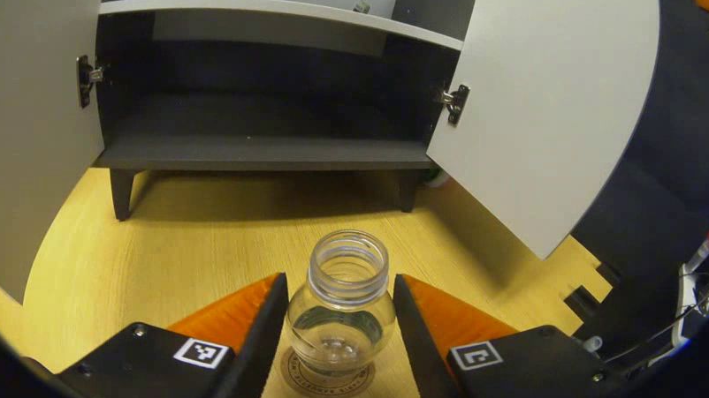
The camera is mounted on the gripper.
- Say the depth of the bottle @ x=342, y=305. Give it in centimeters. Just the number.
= 12.5
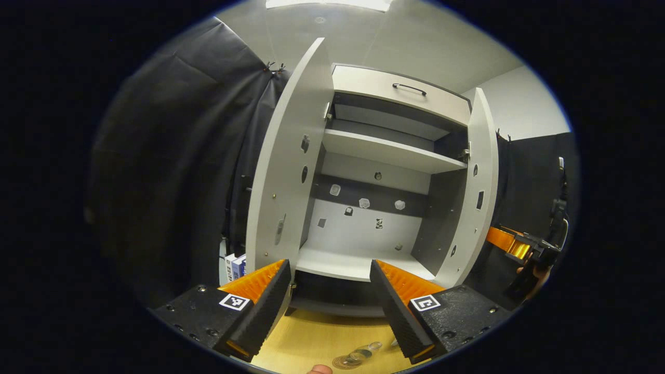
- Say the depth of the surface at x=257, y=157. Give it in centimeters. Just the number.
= 71.3
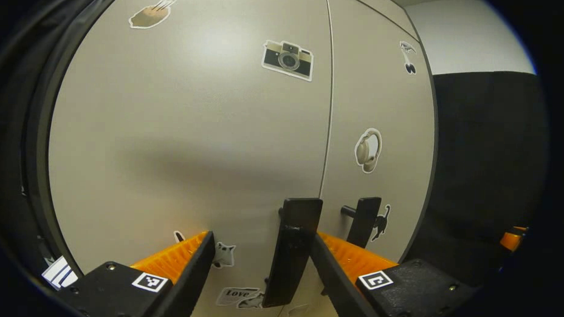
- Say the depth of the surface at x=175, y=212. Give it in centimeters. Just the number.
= 13.1
